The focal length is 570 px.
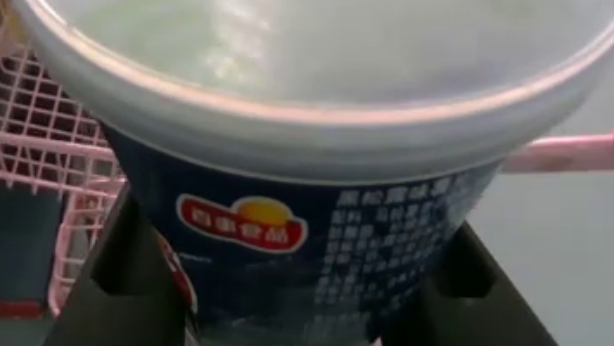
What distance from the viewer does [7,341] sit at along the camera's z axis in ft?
3.371

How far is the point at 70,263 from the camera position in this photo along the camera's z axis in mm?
999

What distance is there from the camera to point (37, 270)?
978 mm

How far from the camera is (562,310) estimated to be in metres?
1.410

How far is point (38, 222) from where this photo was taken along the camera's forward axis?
1.017 m

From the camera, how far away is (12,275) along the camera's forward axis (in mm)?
963

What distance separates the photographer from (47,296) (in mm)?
967

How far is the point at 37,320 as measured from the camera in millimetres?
1056
